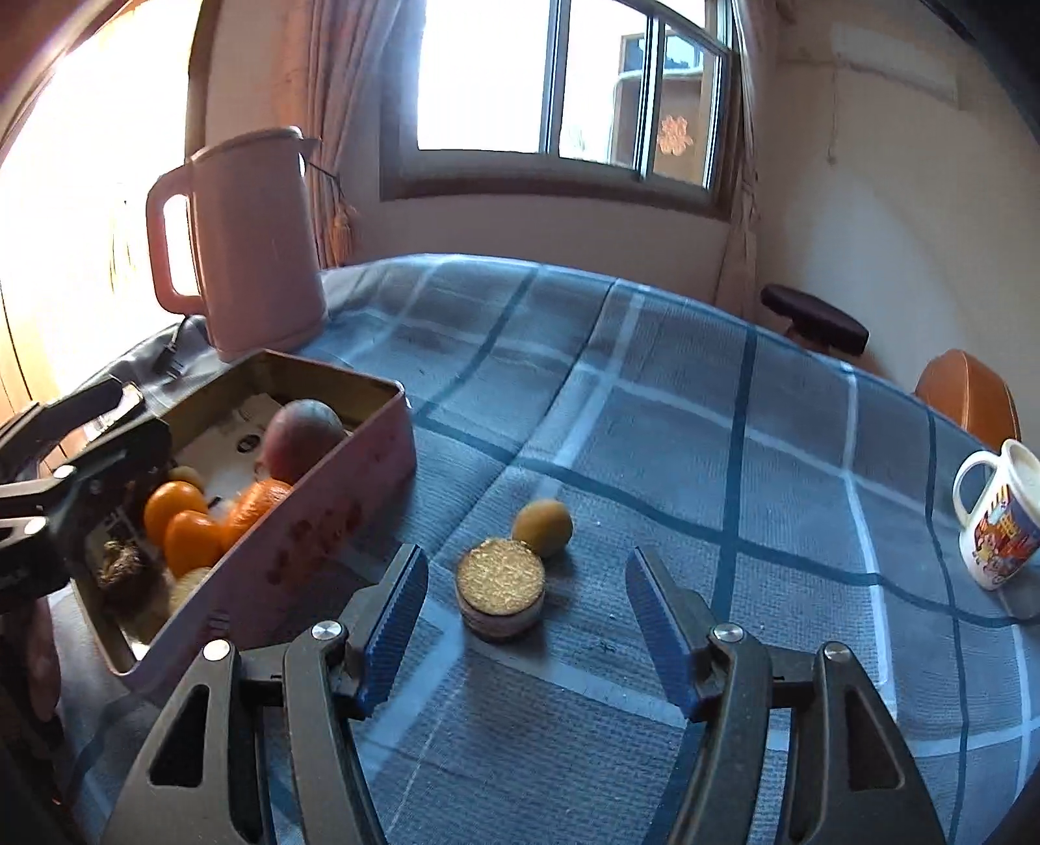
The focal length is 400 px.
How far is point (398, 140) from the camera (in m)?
0.818
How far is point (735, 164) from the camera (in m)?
1.519
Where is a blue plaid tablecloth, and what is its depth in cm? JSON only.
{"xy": [683, 423], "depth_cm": 26.3}
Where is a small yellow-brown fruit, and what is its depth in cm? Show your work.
Pixel: (543, 527)
Edge pixels: (520, 509), (568, 541)
Apparent span = √((568 - 520)² + (541 - 509)²) = 58 px
Real span ≈ 2.6 cm
Depth = focal length × real span / apparent span = 400 × 2.6 / 58 = 17.9 cm
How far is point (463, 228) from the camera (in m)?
1.098
